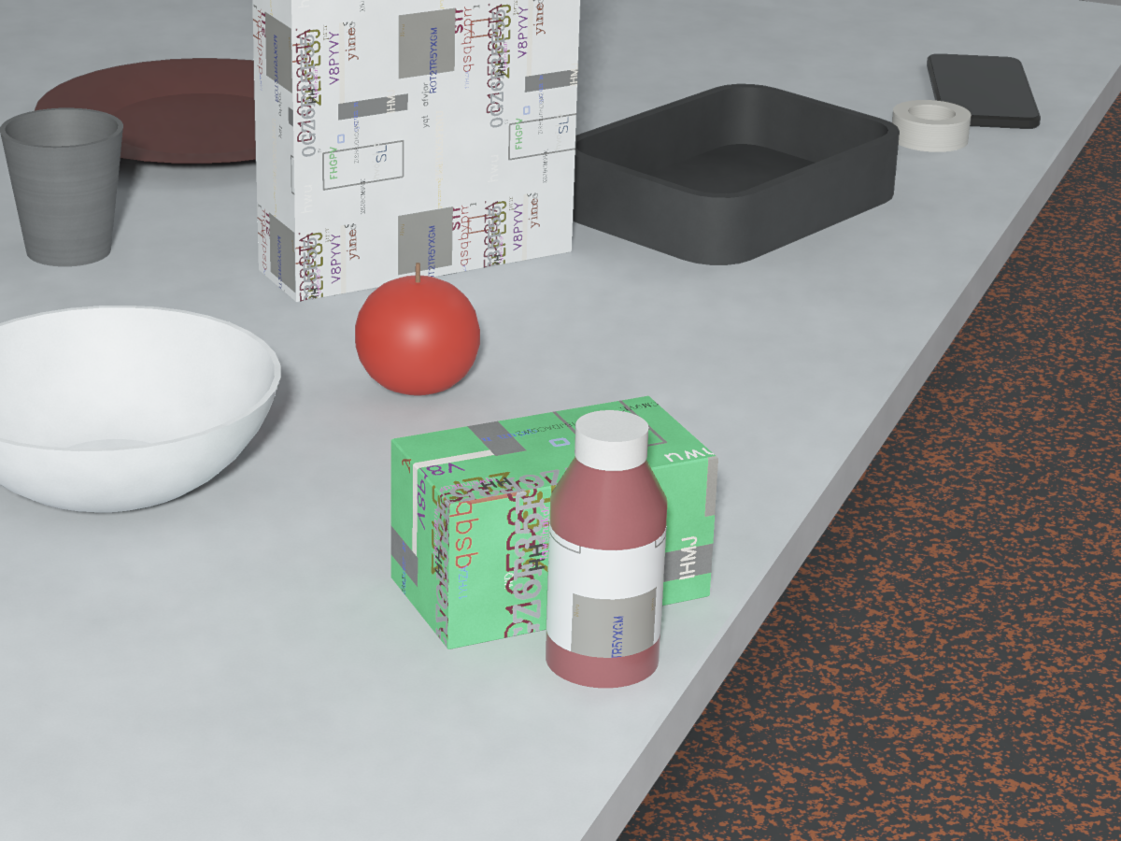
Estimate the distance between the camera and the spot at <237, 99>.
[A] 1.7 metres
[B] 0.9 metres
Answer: [A]
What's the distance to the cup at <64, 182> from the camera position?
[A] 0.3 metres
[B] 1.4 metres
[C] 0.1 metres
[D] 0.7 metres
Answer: [B]
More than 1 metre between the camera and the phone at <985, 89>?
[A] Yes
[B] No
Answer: [A]
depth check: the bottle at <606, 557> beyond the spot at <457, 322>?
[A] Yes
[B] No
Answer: [B]
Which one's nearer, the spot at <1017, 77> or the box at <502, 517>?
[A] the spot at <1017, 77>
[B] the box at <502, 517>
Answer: [B]
